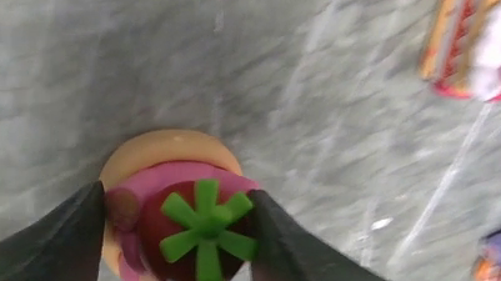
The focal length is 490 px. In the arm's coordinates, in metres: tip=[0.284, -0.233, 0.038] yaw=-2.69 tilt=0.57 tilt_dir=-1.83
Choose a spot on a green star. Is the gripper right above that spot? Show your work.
Green star: pixel (195, 232)
Going straight down, the gripper lands at: (177, 197)
Offset right in the picture ~ -0.005 m (measured in the arm's xy plane; from this camera angle, the point appears right of the landing spot)
Offset up in the picture ~ 0.006 m (measured in the arm's xy plane; from this camera angle, the point appears below the landing spot)
Picture right, in the arm's axes = (cos(yaw), sin(yaw)) = (cos(-2.69), sin(-2.69)) = (-0.900, -0.436)
Picture up, in the arm's axes = (-sin(yaw), cos(yaw)) = (0.436, -0.900)
Move = offset right * picture right + offset up * picture up = -0.005 * (-0.900, -0.436) + 0.006 * (0.436, -0.900) = (0.007, -0.003) m
Target = tip + move = (0.284, -0.233) + (0.007, -0.003) = (0.291, -0.236) m
Distance to move = sqrt(0.007**2 + (-0.003)**2) = 0.008 m
Lined up (within 0.02 m)? 0.008 < 0.02, so yes
